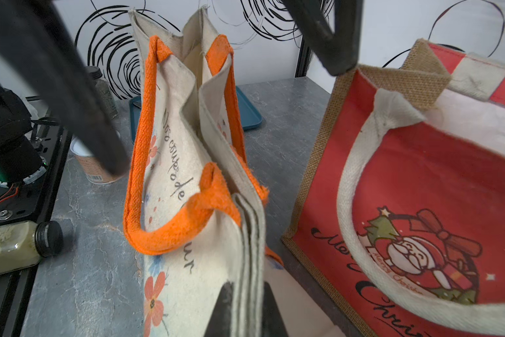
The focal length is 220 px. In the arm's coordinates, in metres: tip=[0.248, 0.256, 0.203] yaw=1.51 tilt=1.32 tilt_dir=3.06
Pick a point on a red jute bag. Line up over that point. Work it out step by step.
Red jute bag: at (424, 232)
Going straight down, the gripper lands at: (247, 293)
Error right in the picture: about 0.161 m
Error up in the picture: about 0.073 m
Picture right, in the arm's axes = (cos(yaw), sin(yaw)) = (cos(1.51), sin(1.51)) = (0.061, 0.998)
Picture up, in the arm's axes = (-sin(yaw), cos(yaw)) = (-0.998, 0.061)
Move = error right * picture right + error up * picture up = 0.161 * (0.061, 0.998) + 0.073 * (-0.998, 0.061) = (-0.063, 0.165) m
Goal = tip + move = (0.248, 0.256) + (-0.063, 0.165) = (0.185, 0.421) m
Distance to move = sqrt((-0.063)^2 + 0.165^2) = 0.177 m
Lined up before moving (within 0.02 m)? 0.177 >= 0.02, so no
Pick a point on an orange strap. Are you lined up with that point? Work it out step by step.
Orange strap: at (161, 241)
Going straight down, the gripper lands at: (247, 293)
Error right in the picture: about -0.049 m
Error up in the picture: about 0.031 m
Picture right, in the arm's axes = (cos(yaw), sin(yaw)) = (cos(1.51), sin(1.51)) = (0.061, 0.998)
Picture up, in the arm's axes = (-sin(yaw), cos(yaw)) = (-0.998, 0.061)
Move = error right * picture right + error up * picture up = -0.049 * (0.061, 0.998) + 0.031 * (-0.998, 0.061) = (-0.034, -0.047) m
Goal = tip + move = (0.248, 0.256) + (-0.034, -0.047) = (0.214, 0.209) m
Distance to move = sqrt((-0.034)^2 + (-0.047)^2) = 0.058 m
Lined up (within 0.02 m)? 0.058 >= 0.02, so no
